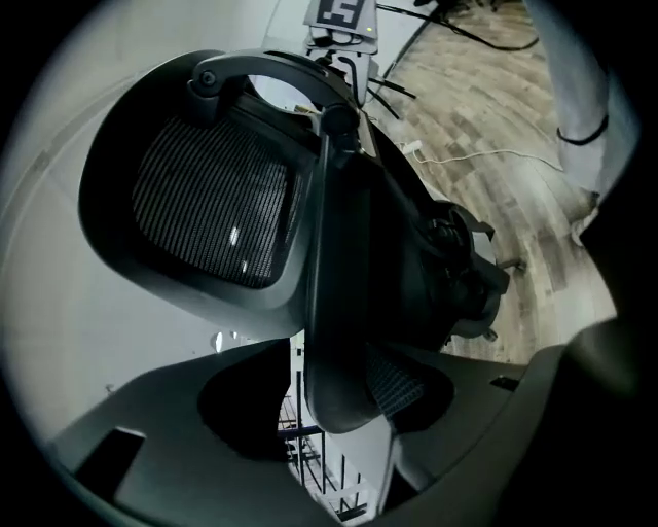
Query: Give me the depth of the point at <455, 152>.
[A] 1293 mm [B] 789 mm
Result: [B] 789 mm
